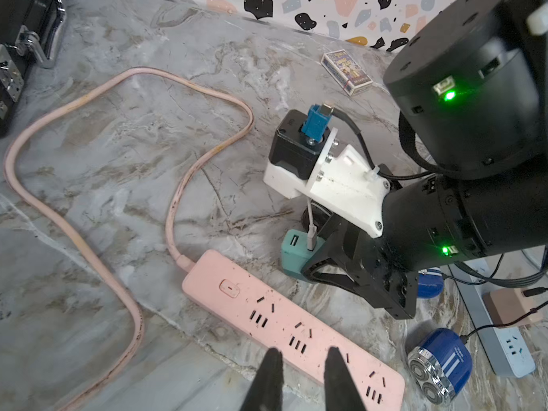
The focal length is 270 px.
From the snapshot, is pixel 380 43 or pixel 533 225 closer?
pixel 533 225

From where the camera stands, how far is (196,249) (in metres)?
0.284

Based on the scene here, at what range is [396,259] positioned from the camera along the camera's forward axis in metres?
0.184

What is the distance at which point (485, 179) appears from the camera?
0.440ft

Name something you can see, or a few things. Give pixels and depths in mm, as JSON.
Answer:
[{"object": "grey strip", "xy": [515, 357], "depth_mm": 288}, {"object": "pink plug", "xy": [510, 304], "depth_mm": 283}]

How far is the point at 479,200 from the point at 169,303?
0.254m

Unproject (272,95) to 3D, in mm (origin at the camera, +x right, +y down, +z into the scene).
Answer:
(0, -158, 418)

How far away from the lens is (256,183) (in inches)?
13.34

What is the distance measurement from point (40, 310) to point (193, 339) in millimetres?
118

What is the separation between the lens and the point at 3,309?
229 millimetres

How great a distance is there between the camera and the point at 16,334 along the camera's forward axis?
0.734 feet

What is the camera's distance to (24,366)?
8.52 inches

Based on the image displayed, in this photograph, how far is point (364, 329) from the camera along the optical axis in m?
0.290

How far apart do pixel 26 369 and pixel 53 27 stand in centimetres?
34.5

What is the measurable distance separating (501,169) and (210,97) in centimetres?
35.1

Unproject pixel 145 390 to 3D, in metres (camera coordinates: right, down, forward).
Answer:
(-0.100, 0.138, 0.225)

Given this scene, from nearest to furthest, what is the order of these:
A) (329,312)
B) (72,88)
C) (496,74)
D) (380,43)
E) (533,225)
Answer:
(496,74) → (533,225) → (329,312) → (72,88) → (380,43)

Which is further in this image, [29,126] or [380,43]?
[380,43]
